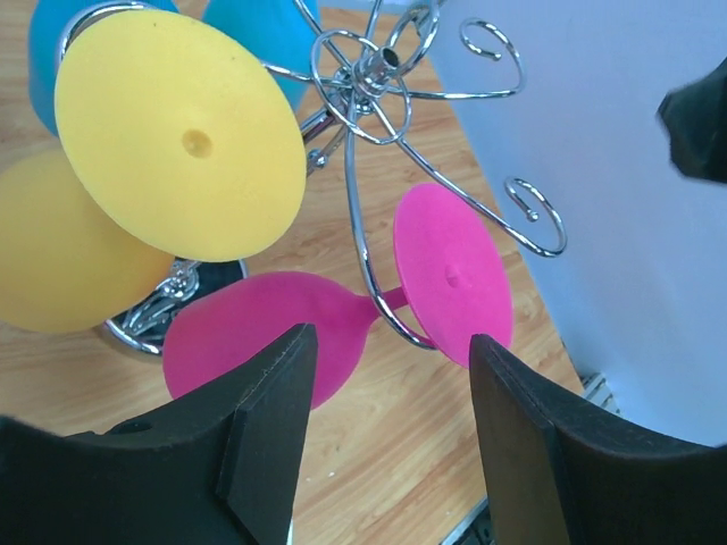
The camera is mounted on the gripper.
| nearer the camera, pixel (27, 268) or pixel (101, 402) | Pixel (27, 268) |
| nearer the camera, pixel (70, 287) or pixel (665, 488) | Pixel (665, 488) |
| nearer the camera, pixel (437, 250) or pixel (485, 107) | Pixel (437, 250) |
